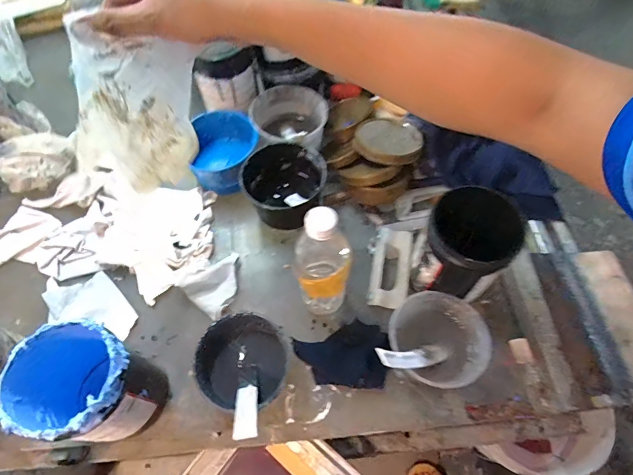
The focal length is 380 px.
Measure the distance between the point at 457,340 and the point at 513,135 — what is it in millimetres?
282

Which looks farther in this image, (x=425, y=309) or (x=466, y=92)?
(x=425, y=309)

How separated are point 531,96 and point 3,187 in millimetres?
775

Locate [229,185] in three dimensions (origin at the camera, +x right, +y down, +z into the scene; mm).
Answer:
(-139, -84, 614)

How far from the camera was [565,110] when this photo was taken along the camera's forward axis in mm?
268

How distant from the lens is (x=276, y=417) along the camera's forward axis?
19.05 inches

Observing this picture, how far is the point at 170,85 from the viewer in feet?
1.17

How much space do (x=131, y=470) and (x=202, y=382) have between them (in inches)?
9.43

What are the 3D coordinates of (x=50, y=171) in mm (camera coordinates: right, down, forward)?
(-431, -107, 620)

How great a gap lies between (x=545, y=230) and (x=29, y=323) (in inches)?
29.94

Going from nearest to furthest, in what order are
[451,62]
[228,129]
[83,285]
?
[451,62], [83,285], [228,129]

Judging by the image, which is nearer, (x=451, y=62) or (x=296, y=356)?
(x=451, y=62)

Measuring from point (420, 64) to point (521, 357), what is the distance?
1.439 ft

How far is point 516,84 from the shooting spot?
275mm

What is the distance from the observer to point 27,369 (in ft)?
1.28

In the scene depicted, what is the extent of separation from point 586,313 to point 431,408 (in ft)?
0.77

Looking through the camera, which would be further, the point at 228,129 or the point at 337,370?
the point at 228,129

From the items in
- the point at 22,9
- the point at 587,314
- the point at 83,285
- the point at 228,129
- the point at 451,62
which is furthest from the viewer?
the point at 22,9

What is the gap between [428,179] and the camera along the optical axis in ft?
2.02

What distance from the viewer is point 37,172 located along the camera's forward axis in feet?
2.02

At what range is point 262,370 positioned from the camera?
1.584 ft

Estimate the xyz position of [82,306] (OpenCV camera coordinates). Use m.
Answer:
(-0.337, 0.100, 0.552)

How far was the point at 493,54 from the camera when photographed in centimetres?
27.4
